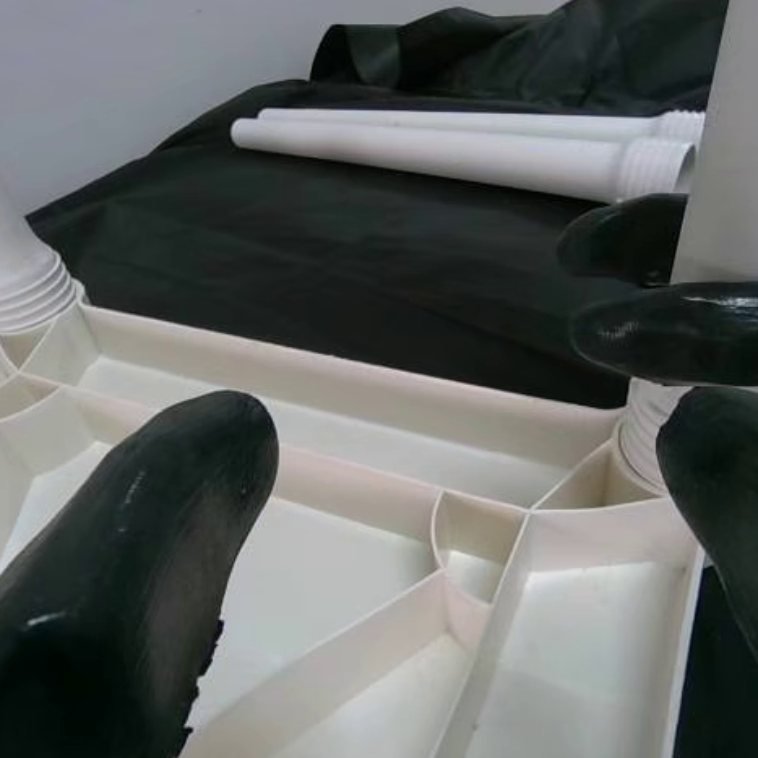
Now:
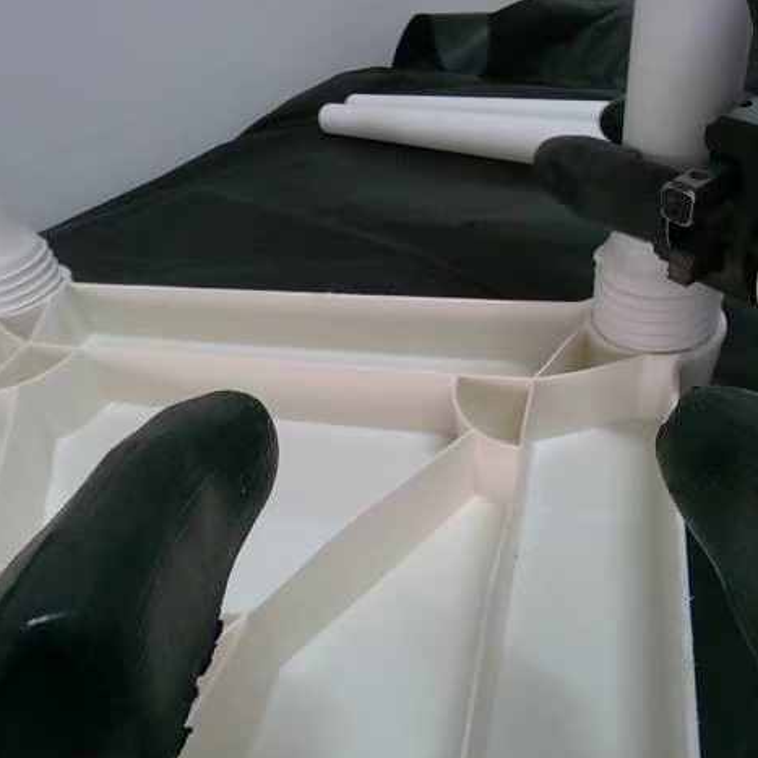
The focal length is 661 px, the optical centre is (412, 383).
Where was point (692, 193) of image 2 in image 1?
moved
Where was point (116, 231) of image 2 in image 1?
hidden
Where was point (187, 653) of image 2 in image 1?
on the gripper
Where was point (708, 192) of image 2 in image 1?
moved
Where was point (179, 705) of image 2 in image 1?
on the gripper
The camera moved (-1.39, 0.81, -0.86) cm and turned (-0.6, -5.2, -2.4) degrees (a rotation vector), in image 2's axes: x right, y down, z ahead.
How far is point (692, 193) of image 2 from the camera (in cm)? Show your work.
In image 1: it moved, so can't triangulate
Estimated depth ≈ 18.5 cm
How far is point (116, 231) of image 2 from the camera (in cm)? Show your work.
In image 1: hidden, so can't triangulate
Estimated depth ≈ 51.4 cm
